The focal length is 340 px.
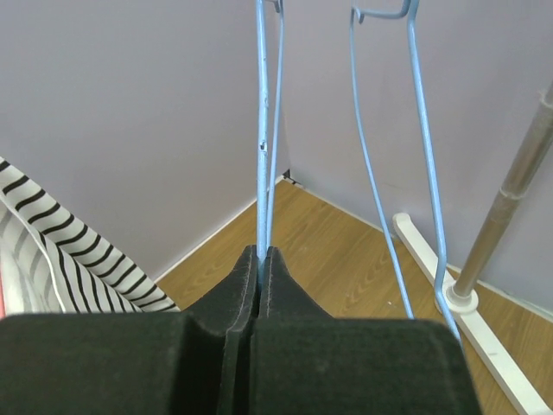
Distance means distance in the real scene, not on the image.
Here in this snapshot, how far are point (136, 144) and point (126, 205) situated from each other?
0.321 ft

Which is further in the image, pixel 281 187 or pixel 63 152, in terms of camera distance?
pixel 281 187

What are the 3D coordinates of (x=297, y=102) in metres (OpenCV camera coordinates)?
(0.037, -0.212, 0.657)

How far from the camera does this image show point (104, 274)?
37.9 centimetres

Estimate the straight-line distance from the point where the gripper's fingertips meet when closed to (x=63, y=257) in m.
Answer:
0.271

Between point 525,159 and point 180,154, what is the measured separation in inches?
18.26

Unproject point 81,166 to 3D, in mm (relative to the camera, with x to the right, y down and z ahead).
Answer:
(-262, -60, 447)

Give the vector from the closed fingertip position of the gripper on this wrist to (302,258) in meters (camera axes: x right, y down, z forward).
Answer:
(0.051, 0.069, 0.478)

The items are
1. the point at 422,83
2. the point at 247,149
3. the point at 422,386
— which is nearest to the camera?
the point at 422,386

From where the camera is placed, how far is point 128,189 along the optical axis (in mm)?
514

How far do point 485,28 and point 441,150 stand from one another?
0.571 feet

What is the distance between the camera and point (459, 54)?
1.371 ft

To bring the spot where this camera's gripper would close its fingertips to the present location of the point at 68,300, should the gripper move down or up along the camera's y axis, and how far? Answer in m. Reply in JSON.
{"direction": "down", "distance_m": 0.060}

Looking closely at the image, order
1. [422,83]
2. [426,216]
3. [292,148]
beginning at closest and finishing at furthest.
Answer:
1. [422,83]
2. [426,216]
3. [292,148]

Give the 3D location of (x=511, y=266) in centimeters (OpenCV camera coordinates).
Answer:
(38.3, 9.1, 55.2)

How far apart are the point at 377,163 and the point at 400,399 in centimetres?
61.7

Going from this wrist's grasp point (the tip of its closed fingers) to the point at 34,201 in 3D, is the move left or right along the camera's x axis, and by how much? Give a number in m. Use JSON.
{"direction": "left", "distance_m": 0.224}

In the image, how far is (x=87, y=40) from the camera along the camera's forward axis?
0.389 meters

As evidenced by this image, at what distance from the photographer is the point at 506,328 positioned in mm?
504

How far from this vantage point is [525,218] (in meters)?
0.489

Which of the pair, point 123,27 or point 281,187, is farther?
point 281,187

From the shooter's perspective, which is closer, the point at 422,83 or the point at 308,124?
the point at 422,83

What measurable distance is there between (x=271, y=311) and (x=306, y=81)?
592 mm

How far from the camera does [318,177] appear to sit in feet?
2.470

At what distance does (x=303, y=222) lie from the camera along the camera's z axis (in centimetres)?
68.7

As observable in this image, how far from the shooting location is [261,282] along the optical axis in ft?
0.335

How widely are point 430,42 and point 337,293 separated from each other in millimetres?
394
